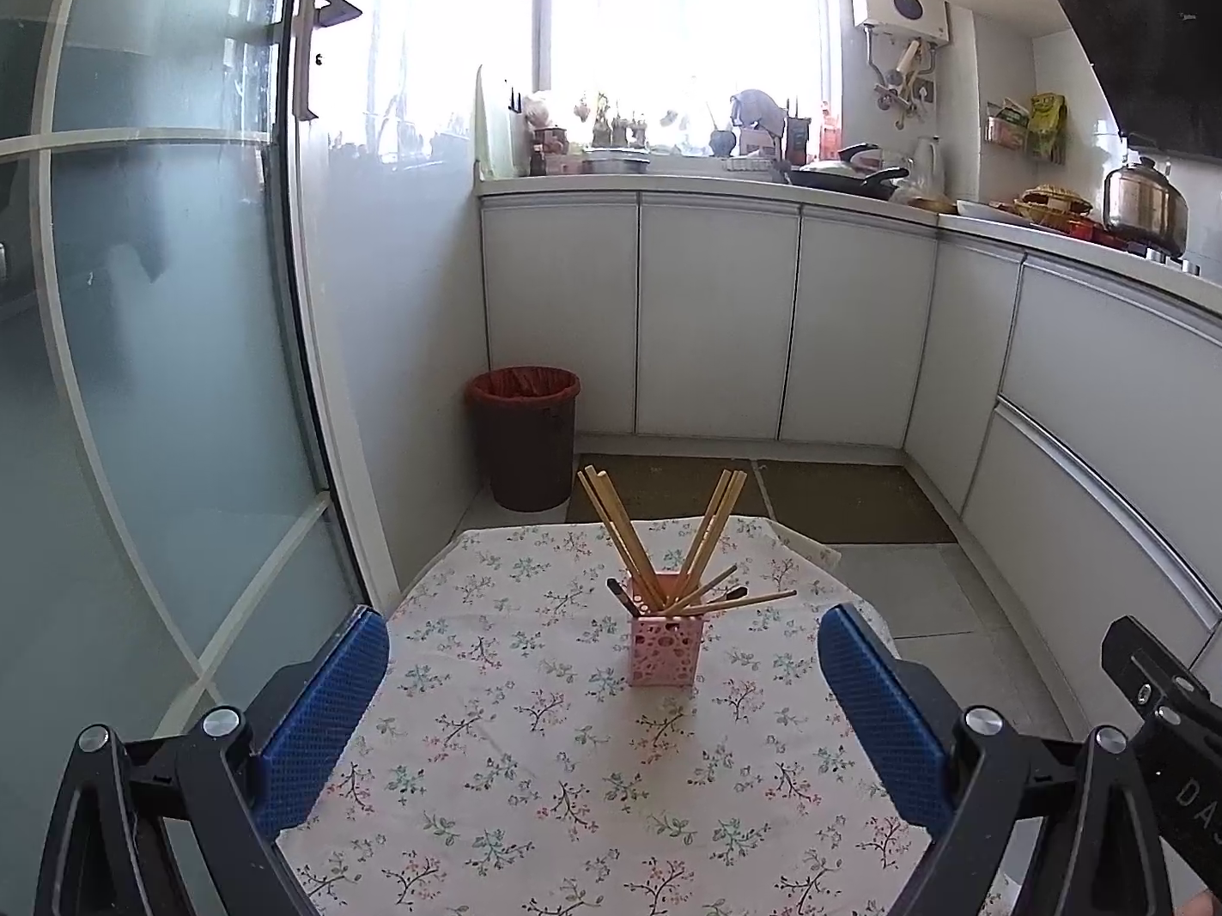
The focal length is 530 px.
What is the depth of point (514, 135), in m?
1.39
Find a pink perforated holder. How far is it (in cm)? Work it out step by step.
Position in the image: (665, 652)
Endpoints: (629, 649), (699, 652)
Span in pixels = √((699 - 629)² + (652 - 649)²) = 70 px
Actual span ≈ 7.0 cm
Distance = focal length · actual span / span in pixels = 530 · 7.0 / 70 = 53.0 cm
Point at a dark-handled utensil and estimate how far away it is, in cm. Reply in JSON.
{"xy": [624, 597], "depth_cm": 50.3}
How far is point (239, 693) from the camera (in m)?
0.33
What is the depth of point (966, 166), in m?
1.24
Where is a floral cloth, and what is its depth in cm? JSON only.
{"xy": [538, 805], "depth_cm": 39.6}
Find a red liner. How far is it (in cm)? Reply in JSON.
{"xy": [526, 384], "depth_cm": 135.4}
